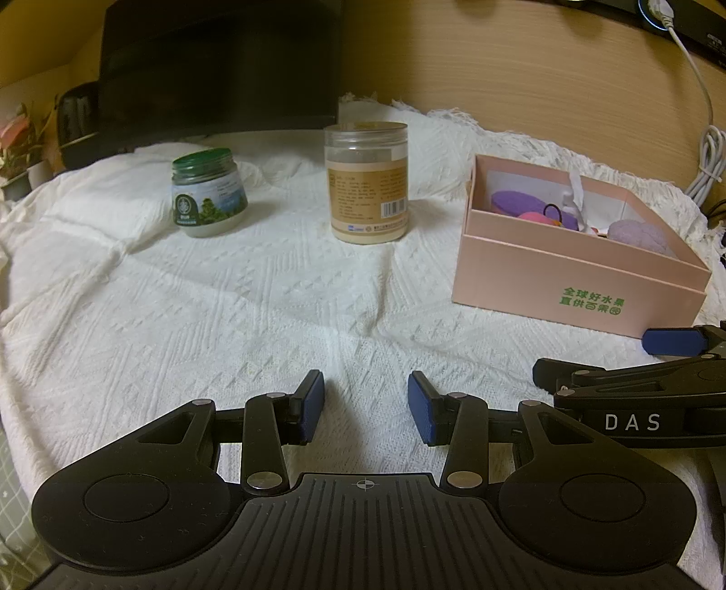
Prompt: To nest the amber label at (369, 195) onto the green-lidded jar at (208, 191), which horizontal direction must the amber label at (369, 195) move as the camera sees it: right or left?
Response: left

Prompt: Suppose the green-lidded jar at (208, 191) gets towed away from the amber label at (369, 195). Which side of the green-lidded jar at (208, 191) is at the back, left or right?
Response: right

